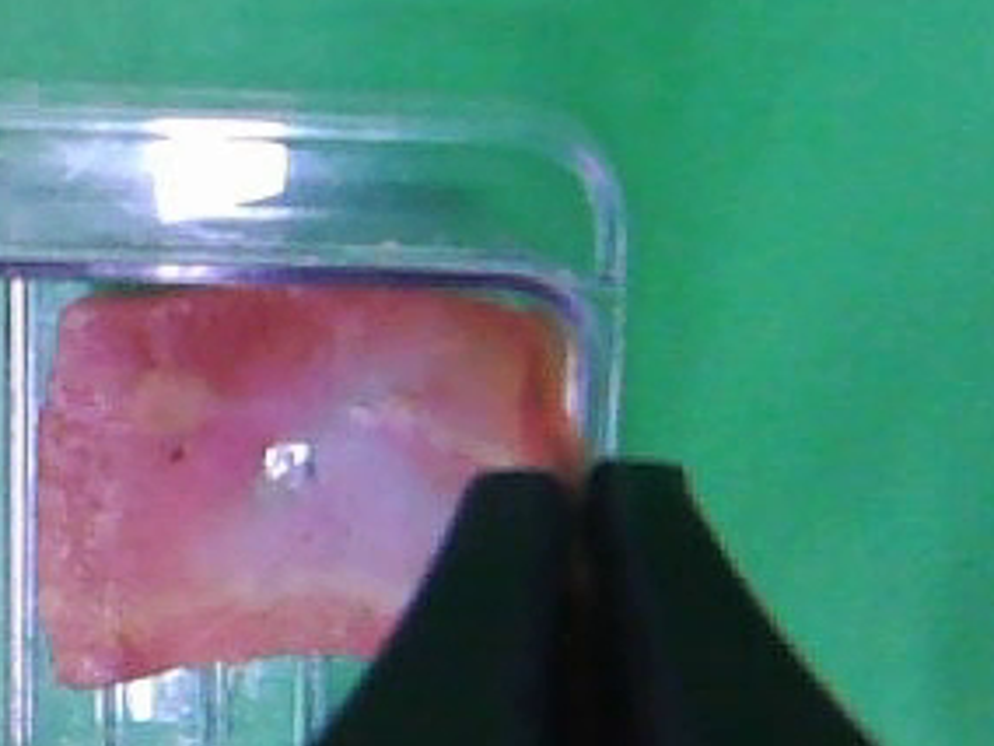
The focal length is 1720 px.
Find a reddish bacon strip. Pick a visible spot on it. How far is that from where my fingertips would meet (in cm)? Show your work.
Where the fingertips would meet: pixel (562, 590), depth ≈ 12.1 cm
Reddish bacon strip: pixel (239, 478), depth ≈ 18.9 cm
Ahead = object depth − fingertip depth = 18.9 − 12.1 = 6.8 cm
Right of the fingertips ≈ -3.5 cm
Down from the fingertips ≈ 0.6 cm
Distance = √(ahead² + right² + down²) = √(6.8² + (-3.5)² + 0.6²) = 7.7 cm
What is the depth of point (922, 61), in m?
0.19
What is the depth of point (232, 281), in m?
0.19
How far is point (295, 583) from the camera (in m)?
0.19
